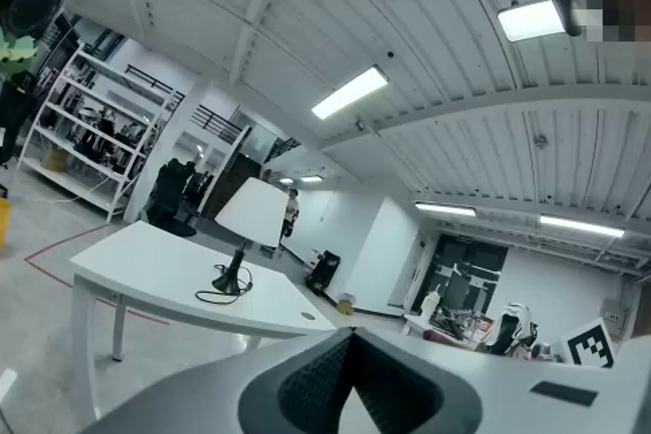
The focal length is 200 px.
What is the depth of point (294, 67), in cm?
221.9
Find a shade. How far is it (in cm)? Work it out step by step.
Location: (254, 212)
Edge pixels: (232, 198), (281, 223)
Size in pixels = √((281 - 232)² + (223 - 198)²) = 55 px
Physical size ≈ 16.7 cm
Distance from the camera = focal length · physical size / size in pixels = 200 · 16.7 / 55 = 60.7 cm
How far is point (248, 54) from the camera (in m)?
2.145
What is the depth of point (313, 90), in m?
2.558
